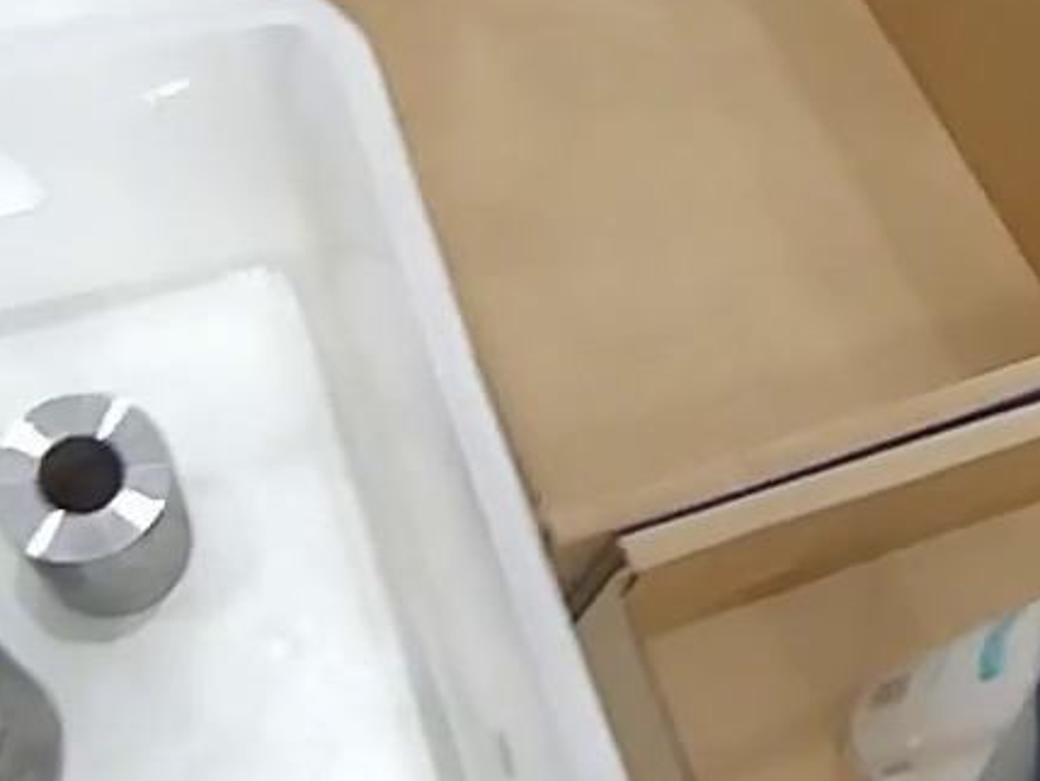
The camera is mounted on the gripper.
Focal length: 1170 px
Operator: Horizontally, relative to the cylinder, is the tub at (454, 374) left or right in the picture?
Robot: Right.
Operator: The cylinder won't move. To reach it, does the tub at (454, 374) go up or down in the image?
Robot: Down.
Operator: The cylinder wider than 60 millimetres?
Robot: No.
